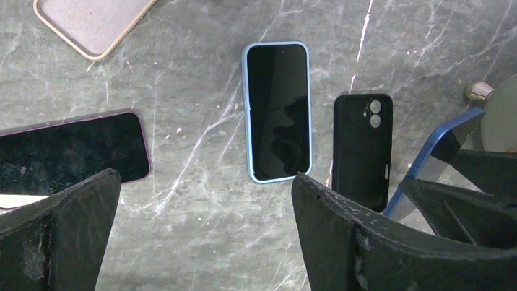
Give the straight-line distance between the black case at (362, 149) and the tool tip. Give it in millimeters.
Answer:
About 299 mm
